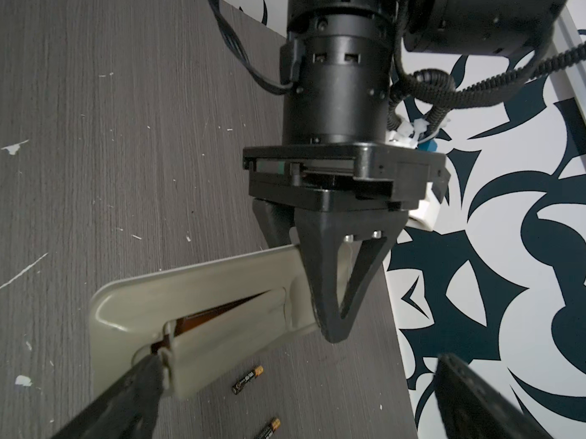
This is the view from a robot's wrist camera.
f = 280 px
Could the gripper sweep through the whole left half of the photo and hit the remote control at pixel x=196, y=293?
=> yes
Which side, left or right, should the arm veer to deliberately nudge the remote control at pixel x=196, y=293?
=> left
